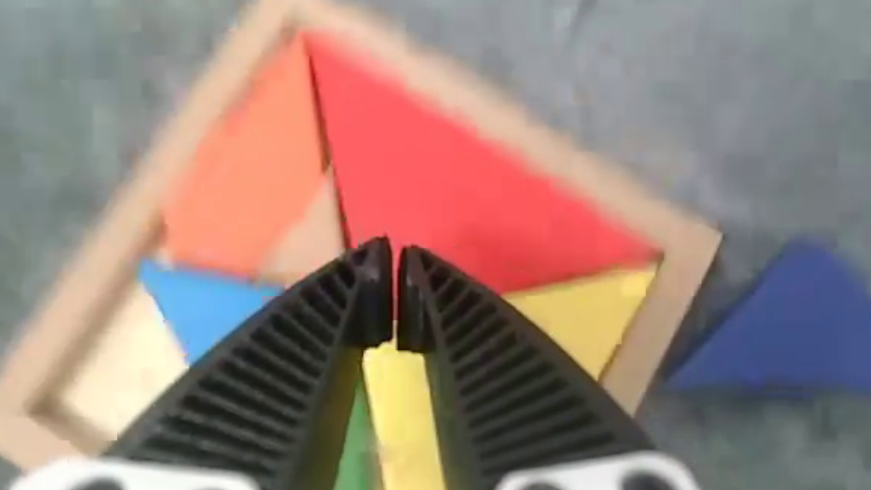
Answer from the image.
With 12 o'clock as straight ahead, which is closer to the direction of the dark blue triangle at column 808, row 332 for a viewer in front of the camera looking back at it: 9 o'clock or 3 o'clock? 9 o'clock.
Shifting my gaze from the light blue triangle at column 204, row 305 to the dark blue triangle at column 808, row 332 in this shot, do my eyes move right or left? Right.
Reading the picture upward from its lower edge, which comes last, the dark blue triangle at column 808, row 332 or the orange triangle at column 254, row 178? The orange triangle.
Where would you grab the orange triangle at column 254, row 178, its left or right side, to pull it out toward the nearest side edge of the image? Left.
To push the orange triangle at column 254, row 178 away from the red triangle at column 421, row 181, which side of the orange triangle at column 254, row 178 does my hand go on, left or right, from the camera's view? Right.
